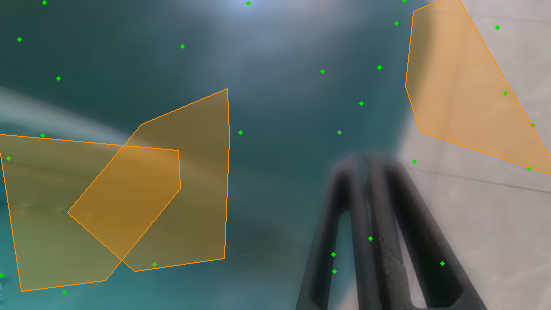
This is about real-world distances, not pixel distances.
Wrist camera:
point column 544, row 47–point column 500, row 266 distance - 27.1 inches
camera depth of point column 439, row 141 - 42.1 inches
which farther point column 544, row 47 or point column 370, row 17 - Point column 544, row 47
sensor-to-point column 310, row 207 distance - 9.8 inches
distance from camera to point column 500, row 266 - 33.2 inches
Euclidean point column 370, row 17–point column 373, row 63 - 1.8 inches
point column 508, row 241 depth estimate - 34.4 inches
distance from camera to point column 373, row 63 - 12.3 inches
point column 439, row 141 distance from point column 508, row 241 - 11.3 inches
